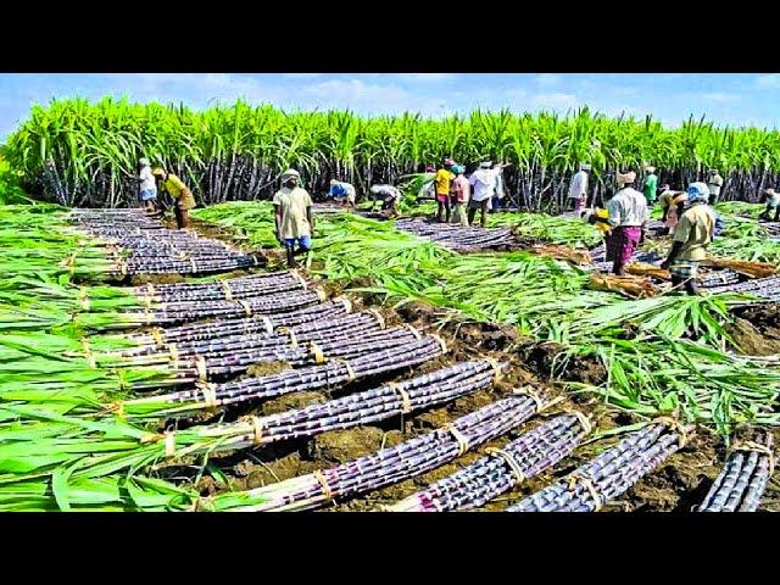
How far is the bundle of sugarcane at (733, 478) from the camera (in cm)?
268.8
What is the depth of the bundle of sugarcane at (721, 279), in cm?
622.7
